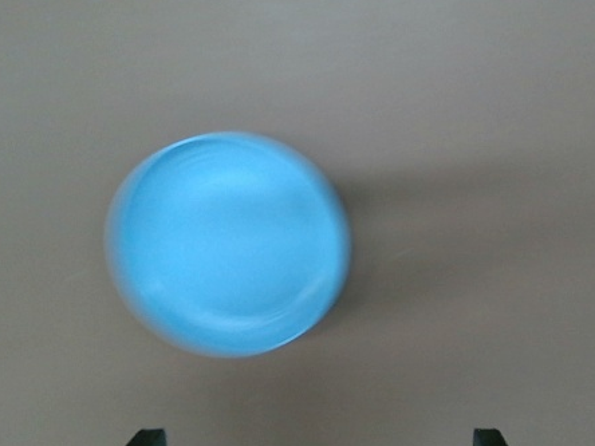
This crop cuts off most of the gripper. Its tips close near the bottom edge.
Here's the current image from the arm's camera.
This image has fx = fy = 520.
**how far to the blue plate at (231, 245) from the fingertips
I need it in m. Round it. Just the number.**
0.32

